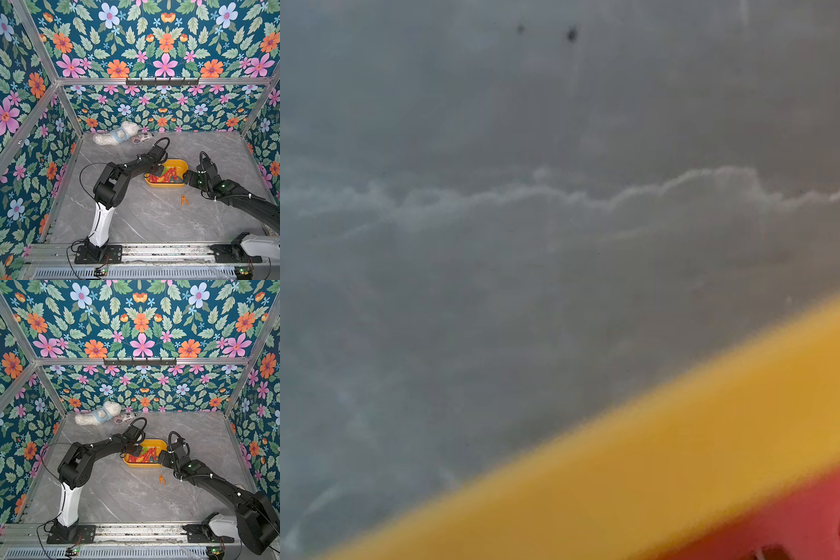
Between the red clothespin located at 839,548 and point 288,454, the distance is 0.077 m.
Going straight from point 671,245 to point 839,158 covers 0.025 m.
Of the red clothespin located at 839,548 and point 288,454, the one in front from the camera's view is the red clothespin located at 839,548.
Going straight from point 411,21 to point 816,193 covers 0.059 m.
